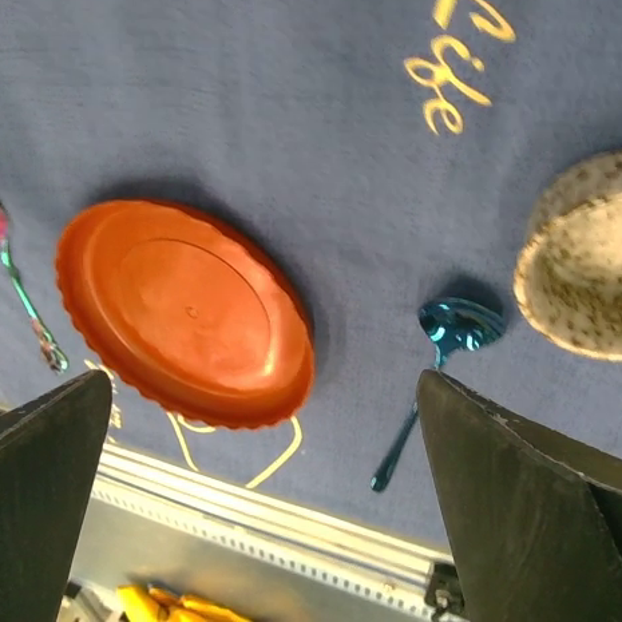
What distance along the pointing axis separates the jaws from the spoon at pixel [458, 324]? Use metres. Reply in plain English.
Ignoring sideways offset, the spoon at pixel [458, 324] is ahead of the fingertips along the gripper's axis by 0.070 metres.
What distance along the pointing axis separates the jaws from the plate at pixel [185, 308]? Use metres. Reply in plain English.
Ignoring sideways offset, the plate at pixel [185, 308] is ahead of the fingertips along the gripper's axis by 0.128 metres.
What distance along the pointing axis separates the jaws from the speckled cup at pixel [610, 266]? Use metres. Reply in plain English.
Ignoring sideways offset, the speckled cup at pixel [610, 266] is ahead of the fingertips along the gripper's axis by 0.066 metres.
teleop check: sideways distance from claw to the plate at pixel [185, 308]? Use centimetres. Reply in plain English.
Taken left-right from the claw, the plate at pixel [185, 308] is located 5.2 centimetres to the left.
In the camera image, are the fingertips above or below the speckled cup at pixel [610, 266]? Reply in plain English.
In the camera image, the fingertips are below the speckled cup at pixel [610, 266].
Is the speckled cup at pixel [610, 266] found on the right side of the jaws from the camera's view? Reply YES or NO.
YES.
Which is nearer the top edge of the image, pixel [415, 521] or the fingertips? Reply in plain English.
The fingertips are nearer the top of the image than pixel [415, 521].
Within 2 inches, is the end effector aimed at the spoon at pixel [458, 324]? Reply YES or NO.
NO.
